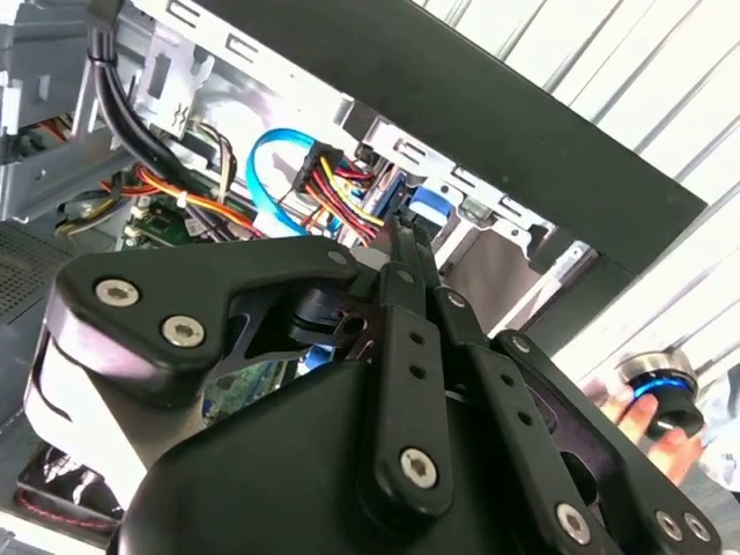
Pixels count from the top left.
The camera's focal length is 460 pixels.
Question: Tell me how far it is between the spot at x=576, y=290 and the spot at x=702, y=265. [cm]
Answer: ~25.2 centimeters.

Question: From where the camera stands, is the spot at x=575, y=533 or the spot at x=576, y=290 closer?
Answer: The spot at x=575, y=533.

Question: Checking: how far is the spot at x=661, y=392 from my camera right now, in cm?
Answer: ~38.6 centimeters.

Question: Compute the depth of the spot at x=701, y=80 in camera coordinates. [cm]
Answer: ~30.1 centimeters.

